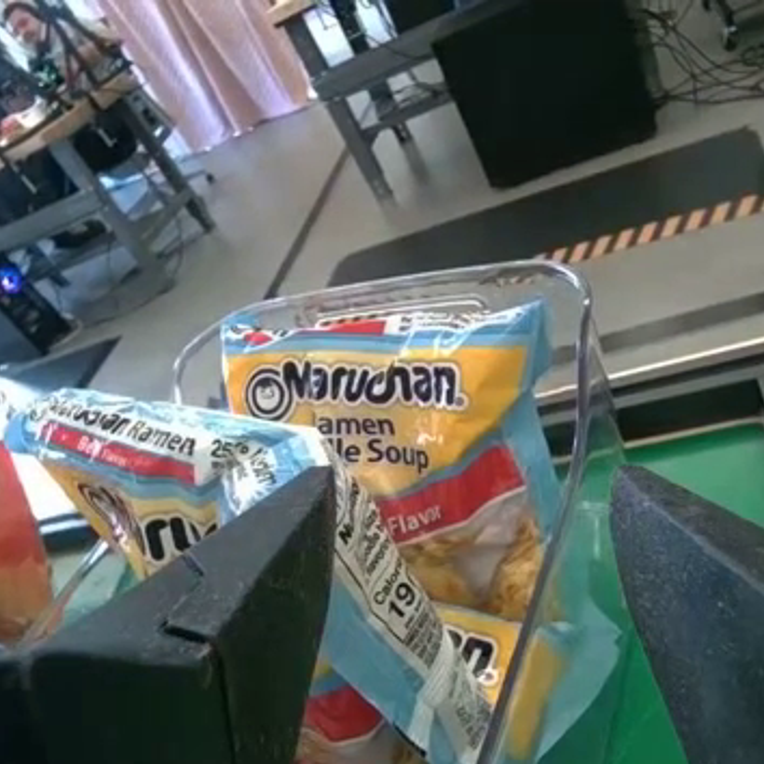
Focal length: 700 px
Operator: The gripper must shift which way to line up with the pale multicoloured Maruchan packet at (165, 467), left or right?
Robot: Left.
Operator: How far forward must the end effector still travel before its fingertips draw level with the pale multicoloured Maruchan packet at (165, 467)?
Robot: 38 millimetres.
